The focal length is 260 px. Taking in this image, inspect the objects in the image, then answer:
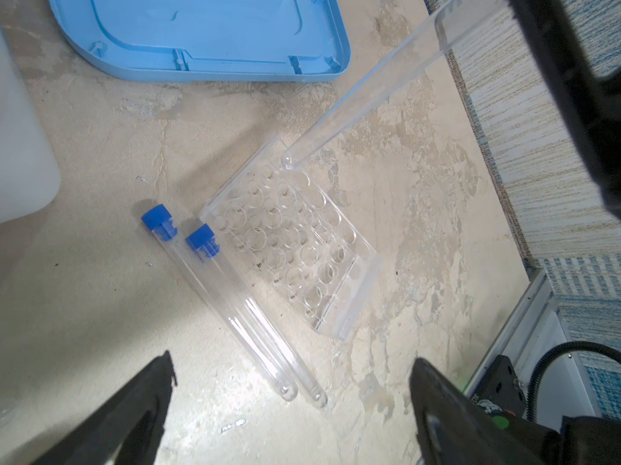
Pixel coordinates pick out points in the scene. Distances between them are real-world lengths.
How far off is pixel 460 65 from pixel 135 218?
54.6 cm

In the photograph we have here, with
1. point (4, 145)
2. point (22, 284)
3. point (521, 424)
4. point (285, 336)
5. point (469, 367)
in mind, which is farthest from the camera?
point (469, 367)

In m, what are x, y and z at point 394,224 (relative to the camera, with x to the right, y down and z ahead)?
(0.091, -0.009, 0.296)

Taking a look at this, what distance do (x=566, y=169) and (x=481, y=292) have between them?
22.7cm

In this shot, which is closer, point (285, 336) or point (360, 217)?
point (285, 336)

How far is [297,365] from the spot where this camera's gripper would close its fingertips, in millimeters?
124

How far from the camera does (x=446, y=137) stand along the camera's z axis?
0.385 meters

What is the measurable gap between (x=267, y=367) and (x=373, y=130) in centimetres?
25.2

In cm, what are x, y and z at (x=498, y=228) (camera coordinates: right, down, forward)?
(28.8, -0.6, 42.5)

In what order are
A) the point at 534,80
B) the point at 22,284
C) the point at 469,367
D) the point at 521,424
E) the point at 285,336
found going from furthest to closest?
the point at 534,80
the point at 469,367
the point at 521,424
the point at 285,336
the point at 22,284

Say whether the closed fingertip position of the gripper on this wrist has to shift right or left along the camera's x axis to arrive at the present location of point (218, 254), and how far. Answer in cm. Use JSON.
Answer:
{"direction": "left", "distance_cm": 6.0}

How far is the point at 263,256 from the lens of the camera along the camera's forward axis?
206 millimetres

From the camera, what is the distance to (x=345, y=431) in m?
0.226

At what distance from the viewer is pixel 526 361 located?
0.406m

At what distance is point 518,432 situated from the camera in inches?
10.54

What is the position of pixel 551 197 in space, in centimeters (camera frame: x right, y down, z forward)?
(37.9, -5.4, 44.2)

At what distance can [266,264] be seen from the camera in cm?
20.7

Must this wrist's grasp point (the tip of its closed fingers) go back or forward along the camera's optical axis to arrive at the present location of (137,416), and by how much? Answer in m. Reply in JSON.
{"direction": "back", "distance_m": 0.026}

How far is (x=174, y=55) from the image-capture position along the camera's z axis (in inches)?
7.24

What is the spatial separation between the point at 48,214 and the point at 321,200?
19.3 cm

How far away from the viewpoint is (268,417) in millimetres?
192

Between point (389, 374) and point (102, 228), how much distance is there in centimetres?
26.4

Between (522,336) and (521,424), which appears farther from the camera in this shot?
(522,336)

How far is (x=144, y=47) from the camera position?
6.81 inches

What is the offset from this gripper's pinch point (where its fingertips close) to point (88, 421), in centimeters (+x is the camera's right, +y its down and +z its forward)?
(-4.6, -0.5, -3.5)

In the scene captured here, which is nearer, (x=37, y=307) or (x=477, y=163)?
(x=37, y=307)

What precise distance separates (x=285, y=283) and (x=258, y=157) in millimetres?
100
